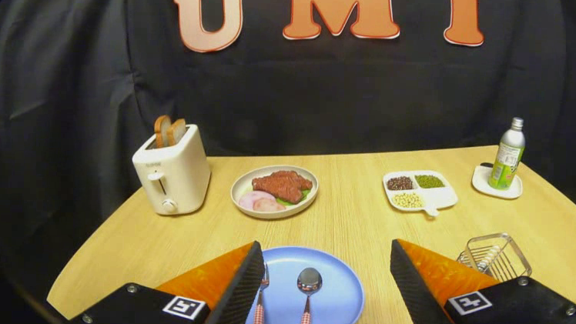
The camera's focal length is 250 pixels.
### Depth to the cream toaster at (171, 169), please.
About 45.8 cm from the camera.

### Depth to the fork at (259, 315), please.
About 26.8 cm from the camera.

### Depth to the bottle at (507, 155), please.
About 38.9 cm from the camera.

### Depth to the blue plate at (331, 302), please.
About 29.2 cm from the camera.

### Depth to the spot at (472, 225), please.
About 36.9 cm from the camera.

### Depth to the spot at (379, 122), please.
About 75.1 cm from the camera.

